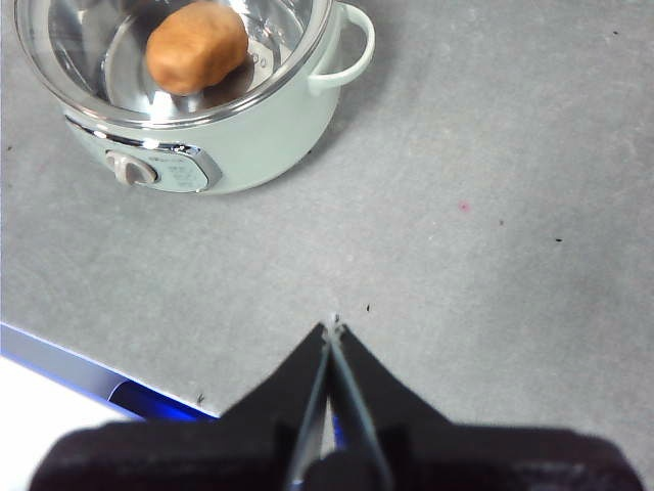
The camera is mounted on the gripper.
Work out which of the potato at pixel (x=195, y=48) and the point at (x=55, y=268) is closer to the camera. Reply in plain English. -> Between the point at (x=55, y=268) and the potato at pixel (x=195, y=48), the nearer to the camera turns out to be the potato at pixel (x=195, y=48).
From where this photo was taken, how far away is the grey table at pixel (x=481, y=235)? Reply in plain English. -> The range from the camera to the grey table at pixel (x=481, y=235) is 43.4 centimeters.
At what distance from the camera does the pot at pixel (x=240, y=143) appear? Reply in plain English. -> The z-distance from the camera to the pot at pixel (x=240, y=143) is 35.3 centimeters.
